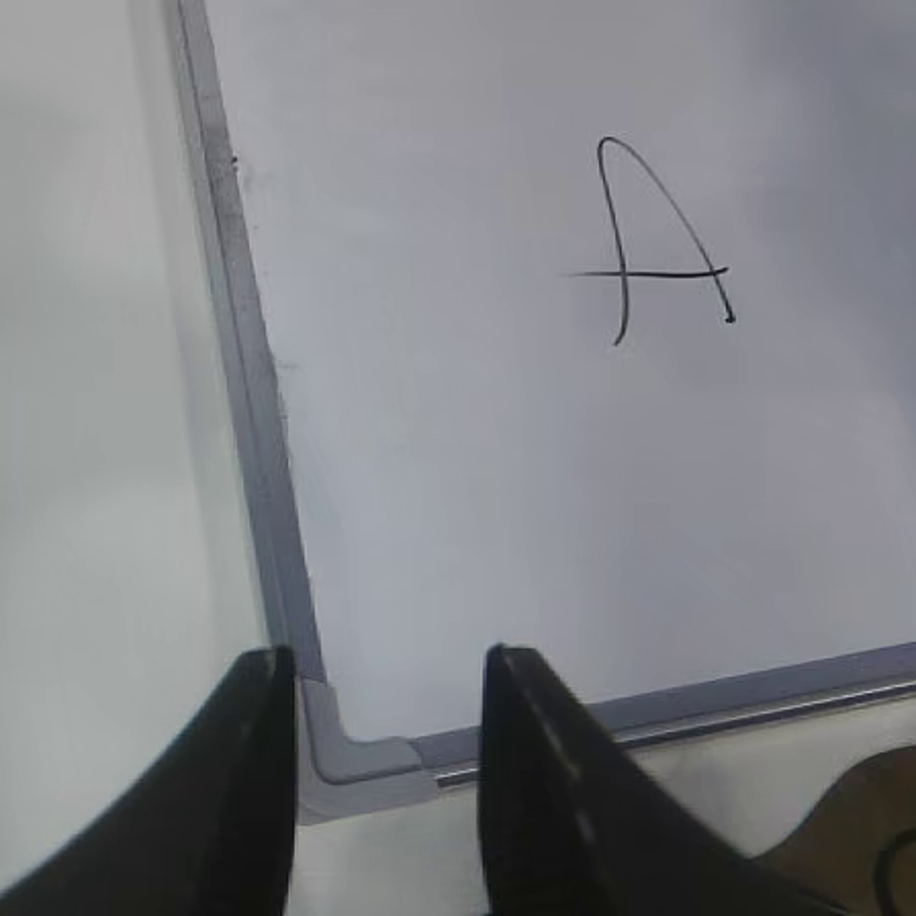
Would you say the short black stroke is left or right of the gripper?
right
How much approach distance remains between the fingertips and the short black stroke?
30.0 centimetres
